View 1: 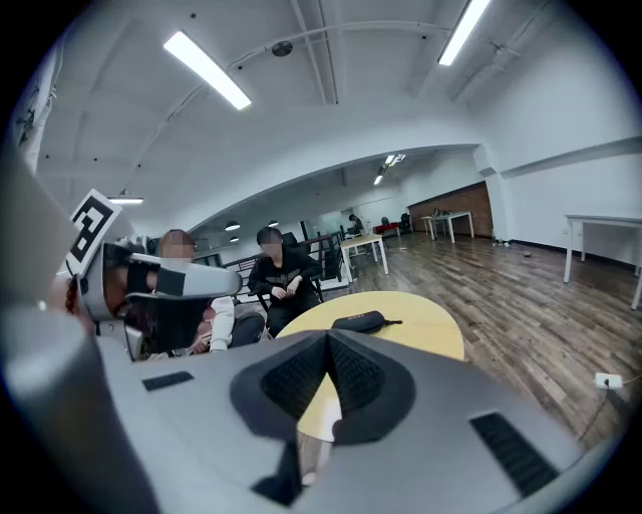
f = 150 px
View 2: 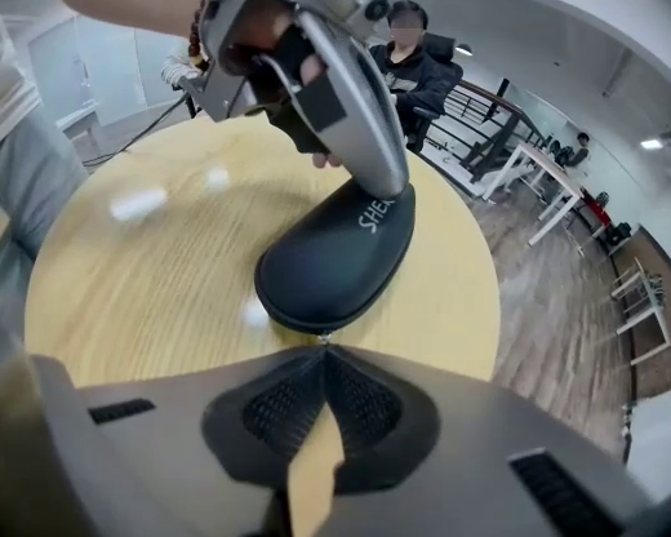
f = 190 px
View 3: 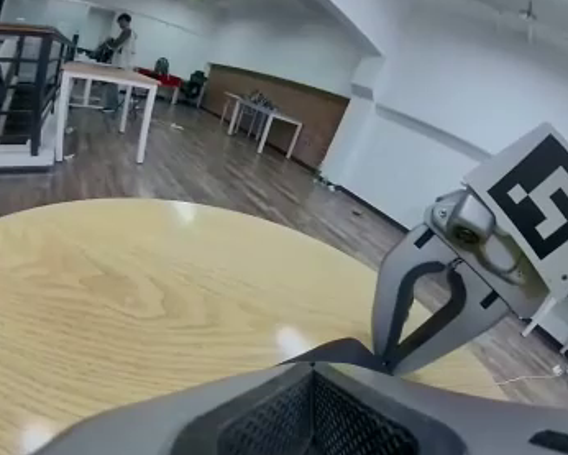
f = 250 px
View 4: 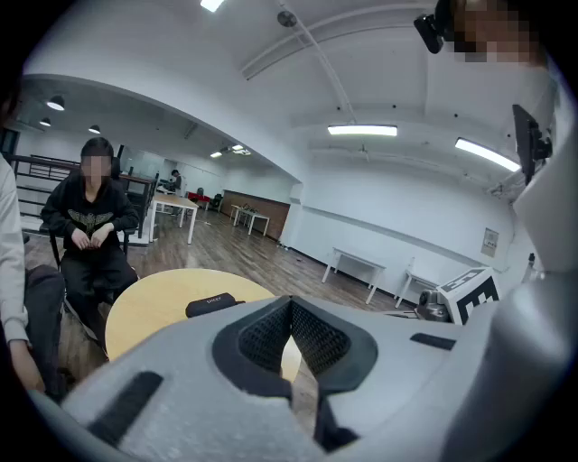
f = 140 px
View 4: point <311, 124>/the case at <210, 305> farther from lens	point <311, 124>
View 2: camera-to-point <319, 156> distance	0.14 m
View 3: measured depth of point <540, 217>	0.10 m
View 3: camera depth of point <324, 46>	3.86 m
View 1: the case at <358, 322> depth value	0.42 m
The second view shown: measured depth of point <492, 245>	1.42 m
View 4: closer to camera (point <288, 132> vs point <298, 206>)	point <288, 132>
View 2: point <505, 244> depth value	1.47 m
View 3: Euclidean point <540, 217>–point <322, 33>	5.17 m
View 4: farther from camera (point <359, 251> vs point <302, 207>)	point <302, 207>
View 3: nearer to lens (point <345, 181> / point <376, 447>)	point <376, 447>
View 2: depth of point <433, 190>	0.26 m
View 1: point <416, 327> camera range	0.38 m
